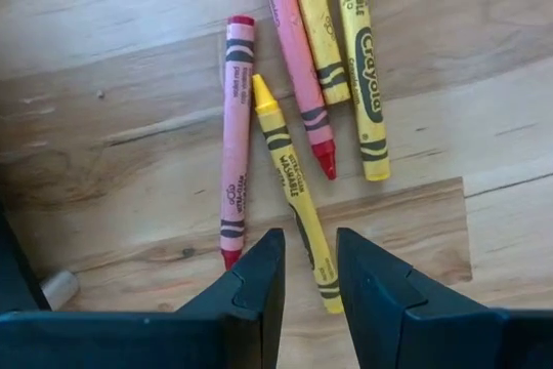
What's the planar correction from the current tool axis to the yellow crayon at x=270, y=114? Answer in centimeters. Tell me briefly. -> 1 cm to the left and 4 cm up.
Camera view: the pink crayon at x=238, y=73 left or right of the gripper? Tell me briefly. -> left
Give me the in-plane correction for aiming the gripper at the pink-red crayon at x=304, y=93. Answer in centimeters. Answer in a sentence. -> Shift 0 cm to the left and 5 cm up.
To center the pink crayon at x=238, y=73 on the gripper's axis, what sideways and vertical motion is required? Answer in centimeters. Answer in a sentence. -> The sideways and vertical offset from the gripper's axis to the pink crayon at x=238, y=73 is 2 cm to the left and 5 cm up.
